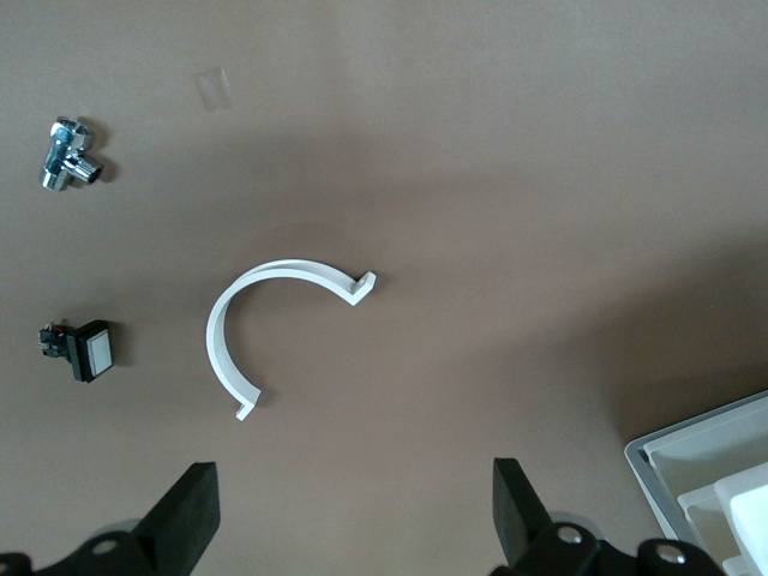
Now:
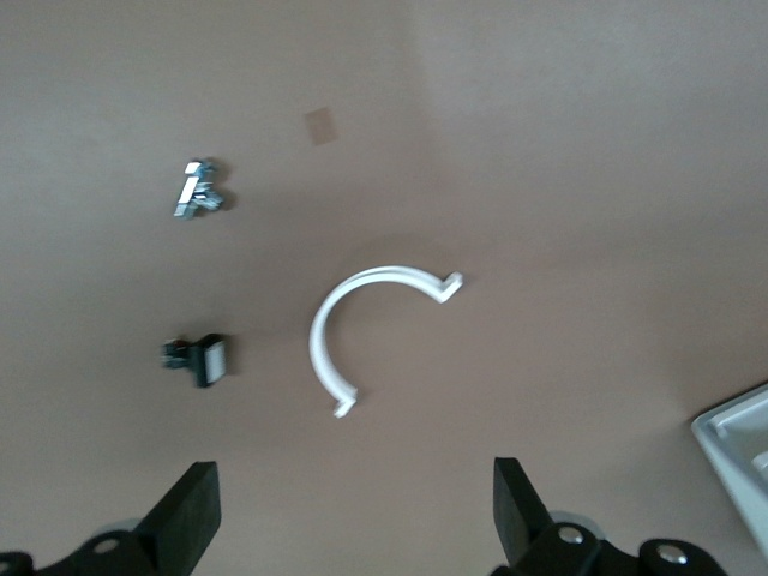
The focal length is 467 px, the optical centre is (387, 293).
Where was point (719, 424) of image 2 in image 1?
[652, 450]
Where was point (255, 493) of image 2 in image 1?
[153, 492]
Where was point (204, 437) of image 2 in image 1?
[94, 431]
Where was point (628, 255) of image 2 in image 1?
[567, 264]
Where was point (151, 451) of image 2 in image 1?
[35, 443]
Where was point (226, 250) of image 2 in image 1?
[107, 228]
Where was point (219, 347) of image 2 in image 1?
[103, 336]
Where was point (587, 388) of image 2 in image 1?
[514, 405]
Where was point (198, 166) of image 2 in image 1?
[64, 128]
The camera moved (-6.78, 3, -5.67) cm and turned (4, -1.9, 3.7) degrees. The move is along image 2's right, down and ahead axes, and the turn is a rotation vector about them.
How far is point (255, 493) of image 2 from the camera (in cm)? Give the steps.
Match in image 1: (153, 492)
Lens distortion: small
Corrected for the turn = (153, 492) rotated by (-4, 1.9, -3.7) degrees = (179, 543)
Disparity in x = 179 - 255 = -76 px
Pixels from centre = 179 - 387 = -208 px
Depth = (focal length * move right - pixels from centre * move ahead) / disparity = (467 * (-6.78) - (-208) * (-5.67)) / (-76) = (-3166.26 - 1179.36) / (-76) = -4345.62 / (-76) = 57.2 cm
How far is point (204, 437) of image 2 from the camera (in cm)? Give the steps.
Match in image 1: (94, 431)
Lens distortion: small
Corrected for the turn = (94, 431) rotated by (-4, 1.9, -3.7) degrees = (119, 483)
Disparity in x = 119 - 204 = -85 px
Pixels from centre = 119 - 387 = -268 px
Depth = (focal length * move right - pixels from centre * move ahead) / disparity = (467 * (-6.78) - (-268) * (-5.67)) / (-85) = (-3166.26 - 1519.56) / (-85) = -4685.82 / (-85) = 55.1 cm
